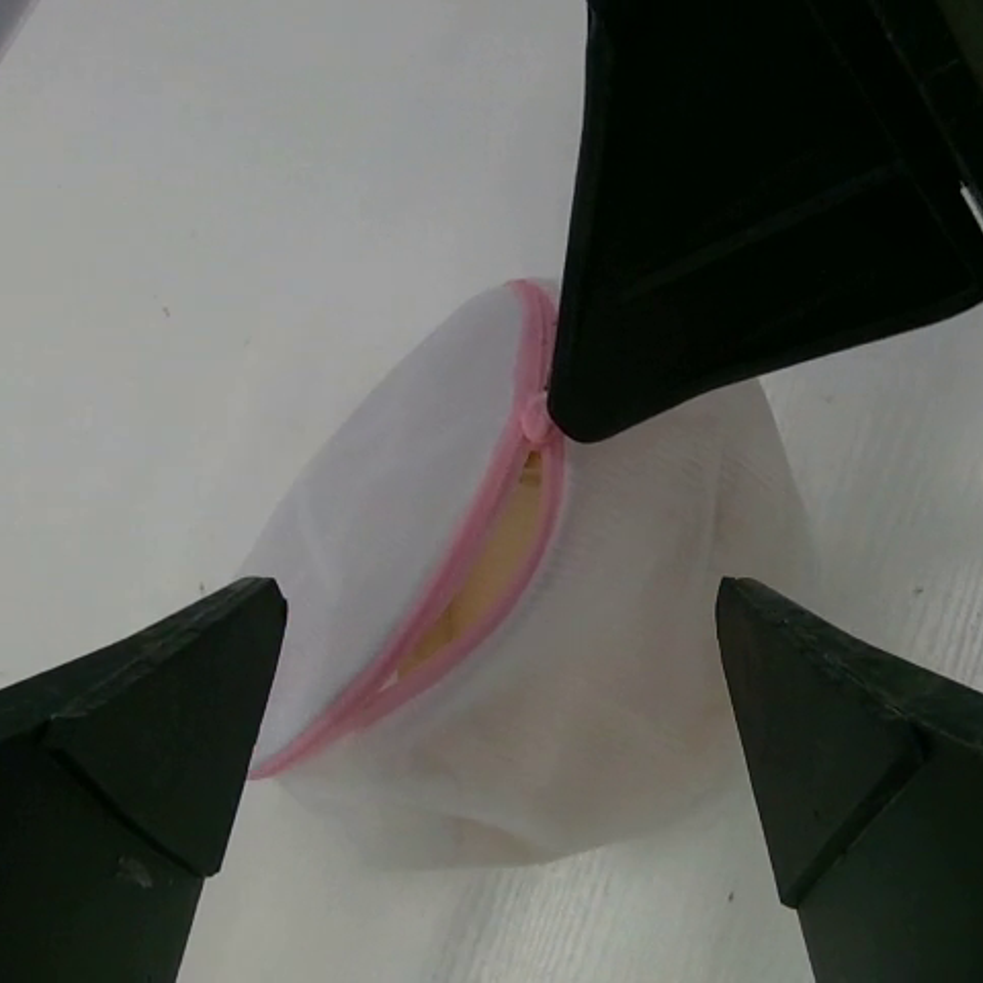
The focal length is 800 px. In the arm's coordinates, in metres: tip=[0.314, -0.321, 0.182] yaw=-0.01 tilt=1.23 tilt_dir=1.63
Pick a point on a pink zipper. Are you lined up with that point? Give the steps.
Pink zipper: at (365, 701)
Where the gripper would land, going straight down: (519, 610)
Gap right in the image ≈ -0.036 m
Gap up in the image ≈ -0.016 m
Image right, in the arm's axes = (cos(yaw), sin(yaw)) = (cos(-0.01), sin(-0.01)) = (1.000, -0.010)
Image up, in the arm's axes = (-sin(yaw), cos(yaw)) = (0.010, 1.000)
Move = gap right * image right + gap up * image up = -0.036 * (1.000, -0.010) + (-0.016) * (0.010, 1.000) = (-0.036, -0.016) m
Target = tip + move = (0.314, -0.321) + (-0.036, -0.016) = (0.278, -0.337) m
Distance to move = sqrt((-0.036)^2 + (-0.016)^2) = 0.039 m
Lined up (within 0.02 m)? 0.039 >= 0.02, so no
